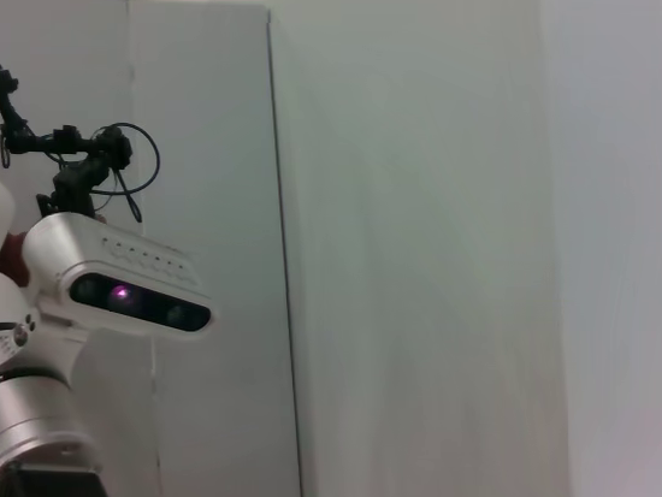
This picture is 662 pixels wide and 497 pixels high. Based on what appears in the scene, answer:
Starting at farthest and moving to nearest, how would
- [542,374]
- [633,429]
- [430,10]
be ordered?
[430,10] → [542,374] → [633,429]

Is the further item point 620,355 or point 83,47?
point 83,47

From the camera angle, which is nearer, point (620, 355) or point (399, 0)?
point (620, 355)

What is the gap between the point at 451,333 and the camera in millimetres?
1196

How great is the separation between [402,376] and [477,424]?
0.732 ft

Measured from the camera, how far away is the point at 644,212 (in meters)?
0.615

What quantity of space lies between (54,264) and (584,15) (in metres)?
0.522

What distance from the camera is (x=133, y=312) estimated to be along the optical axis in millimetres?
363

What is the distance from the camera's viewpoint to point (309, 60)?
5.182ft

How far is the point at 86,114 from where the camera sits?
158.9 cm

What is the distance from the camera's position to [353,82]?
1.422 meters

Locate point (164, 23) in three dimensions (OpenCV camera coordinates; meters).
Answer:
(-0.379, -0.513, 1.671)

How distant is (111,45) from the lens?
1.620 m

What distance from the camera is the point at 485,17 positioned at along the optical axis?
1.057m

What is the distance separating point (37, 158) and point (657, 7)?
1.242 metres

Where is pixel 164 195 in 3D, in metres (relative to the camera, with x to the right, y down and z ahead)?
(-0.382, -0.122, 1.680)

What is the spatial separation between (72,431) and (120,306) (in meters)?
0.067

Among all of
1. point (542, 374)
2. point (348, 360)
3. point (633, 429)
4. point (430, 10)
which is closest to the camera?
point (633, 429)

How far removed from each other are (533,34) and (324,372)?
3.092 ft

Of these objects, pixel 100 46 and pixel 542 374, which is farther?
pixel 100 46

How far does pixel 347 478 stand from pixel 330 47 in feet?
3.025

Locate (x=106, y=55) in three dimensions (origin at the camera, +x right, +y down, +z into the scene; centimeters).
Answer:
(-49.1, -42.3, 161.5)

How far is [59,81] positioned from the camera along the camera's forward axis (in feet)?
5.123
